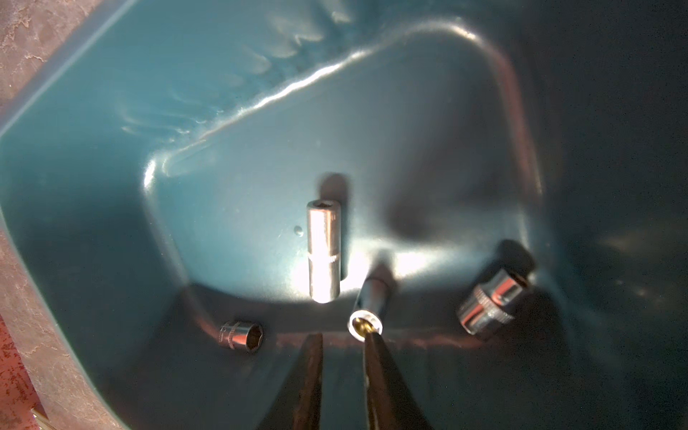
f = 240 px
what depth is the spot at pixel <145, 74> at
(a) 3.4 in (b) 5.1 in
(a) 3.4 in
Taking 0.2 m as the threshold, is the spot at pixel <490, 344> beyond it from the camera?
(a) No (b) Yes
(a) No
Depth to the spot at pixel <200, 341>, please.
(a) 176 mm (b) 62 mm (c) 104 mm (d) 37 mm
(a) 176 mm
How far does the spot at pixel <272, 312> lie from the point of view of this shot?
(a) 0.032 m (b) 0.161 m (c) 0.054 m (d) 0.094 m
(b) 0.161 m
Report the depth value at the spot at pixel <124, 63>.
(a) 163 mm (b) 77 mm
(b) 77 mm
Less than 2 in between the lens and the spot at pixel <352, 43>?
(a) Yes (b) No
(b) No
